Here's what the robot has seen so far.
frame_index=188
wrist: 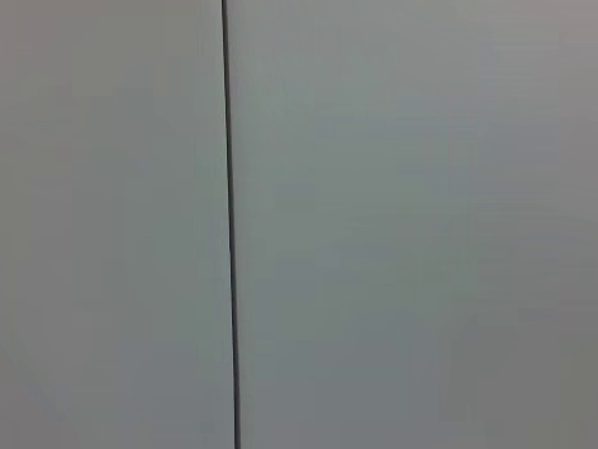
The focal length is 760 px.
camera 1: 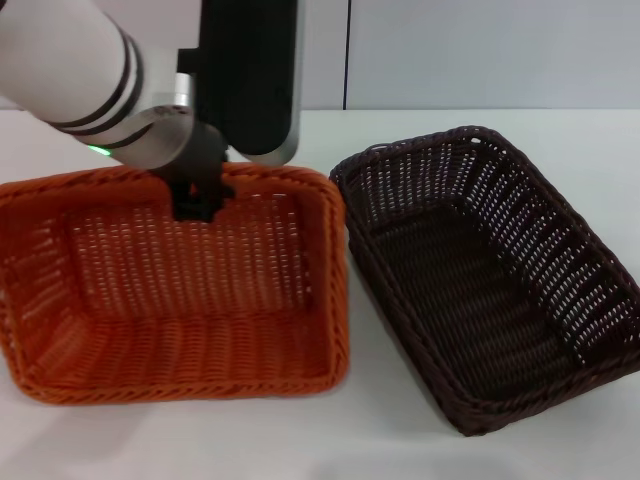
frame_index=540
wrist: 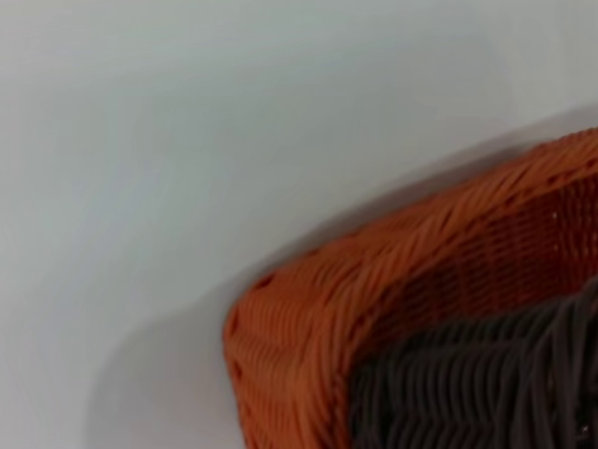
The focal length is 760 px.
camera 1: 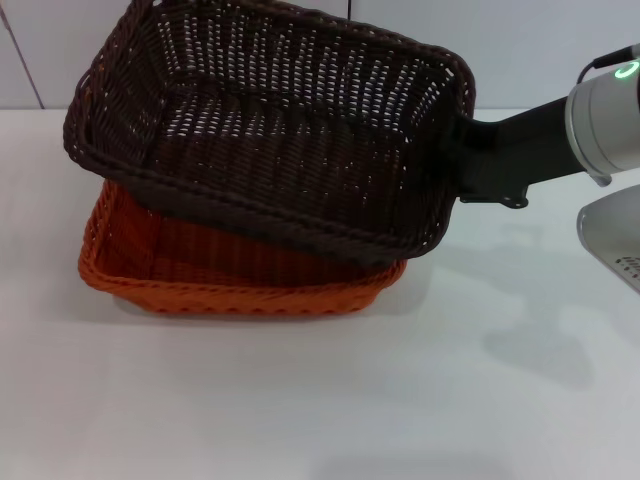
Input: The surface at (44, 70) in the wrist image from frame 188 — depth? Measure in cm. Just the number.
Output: 48.8
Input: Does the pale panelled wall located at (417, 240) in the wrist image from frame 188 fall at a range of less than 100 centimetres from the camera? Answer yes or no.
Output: yes
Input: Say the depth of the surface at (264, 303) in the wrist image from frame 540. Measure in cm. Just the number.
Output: 29.6
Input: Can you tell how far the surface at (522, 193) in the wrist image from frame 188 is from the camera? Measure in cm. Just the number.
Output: 58.9
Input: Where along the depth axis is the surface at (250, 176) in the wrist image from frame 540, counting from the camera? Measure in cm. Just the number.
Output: 31.2
